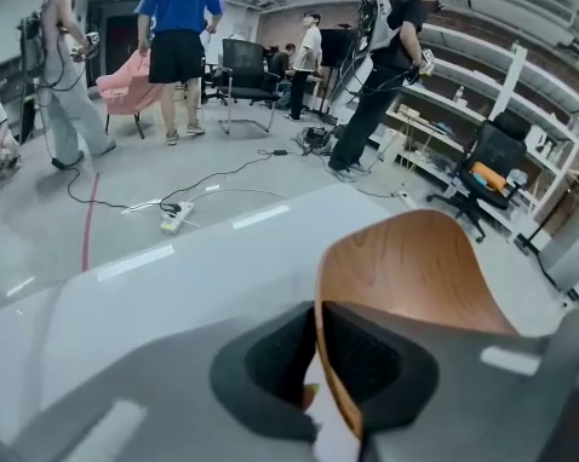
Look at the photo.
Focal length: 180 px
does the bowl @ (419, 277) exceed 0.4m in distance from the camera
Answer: no
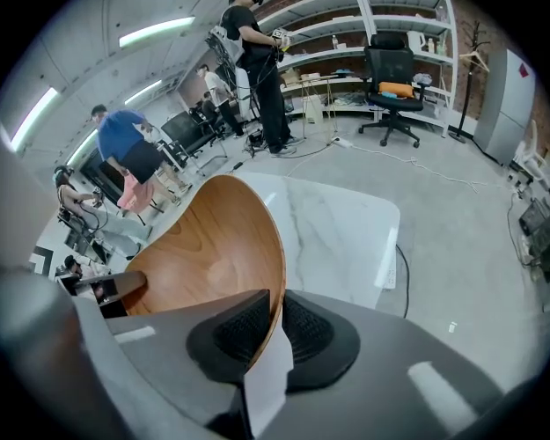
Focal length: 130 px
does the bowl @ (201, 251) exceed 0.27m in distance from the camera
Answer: no
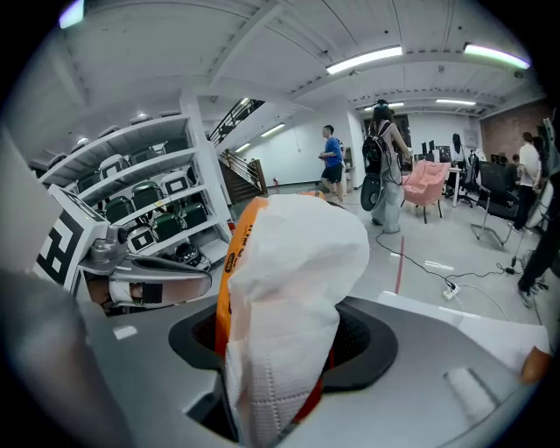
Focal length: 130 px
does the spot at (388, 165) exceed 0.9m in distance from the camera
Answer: yes
